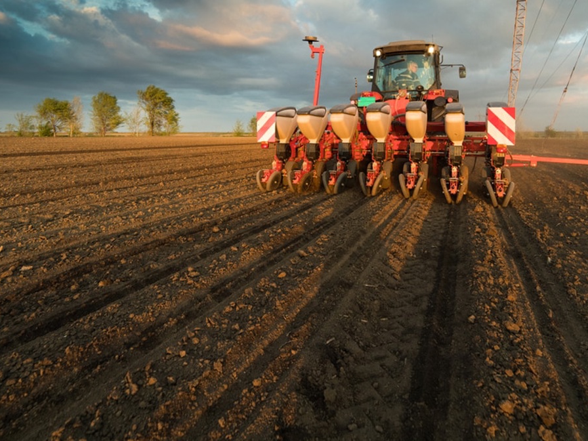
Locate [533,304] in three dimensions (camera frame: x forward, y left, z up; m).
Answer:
(3.20, -1.82, -0.64)

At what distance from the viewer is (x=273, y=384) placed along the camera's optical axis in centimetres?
204

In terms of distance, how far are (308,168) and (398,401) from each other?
6481 mm

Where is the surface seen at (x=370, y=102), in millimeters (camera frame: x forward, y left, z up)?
(9540, -1787, 2813)

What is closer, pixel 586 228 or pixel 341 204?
pixel 586 228

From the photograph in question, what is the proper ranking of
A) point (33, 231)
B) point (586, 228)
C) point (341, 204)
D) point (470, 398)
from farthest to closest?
point (341, 204), point (586, 228), point (33, 231), point (470, 398)

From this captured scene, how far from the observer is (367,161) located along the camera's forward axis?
9.49 meters

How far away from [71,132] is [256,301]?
62.5 metres

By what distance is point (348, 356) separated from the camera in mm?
2360

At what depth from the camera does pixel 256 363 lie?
222 cm

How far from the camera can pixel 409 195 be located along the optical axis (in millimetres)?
7621

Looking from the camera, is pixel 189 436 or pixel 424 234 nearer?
pixel 189 436

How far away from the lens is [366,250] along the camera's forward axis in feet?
14.2

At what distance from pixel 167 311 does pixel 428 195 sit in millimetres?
6406

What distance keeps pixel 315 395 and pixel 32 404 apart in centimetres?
140

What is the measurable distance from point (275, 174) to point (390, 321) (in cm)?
569

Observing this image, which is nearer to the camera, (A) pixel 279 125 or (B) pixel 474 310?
(B) pixel 474 310

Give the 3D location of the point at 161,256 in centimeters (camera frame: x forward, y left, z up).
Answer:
(385, 136, -37)

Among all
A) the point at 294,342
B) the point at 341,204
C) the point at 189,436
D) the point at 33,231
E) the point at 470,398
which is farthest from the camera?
the point at 341,204

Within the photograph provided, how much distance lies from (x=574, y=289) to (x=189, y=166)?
10542mm

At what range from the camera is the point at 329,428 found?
5.91 ft

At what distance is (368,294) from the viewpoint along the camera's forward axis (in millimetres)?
3233

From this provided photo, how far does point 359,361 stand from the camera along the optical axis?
2323 millimetres
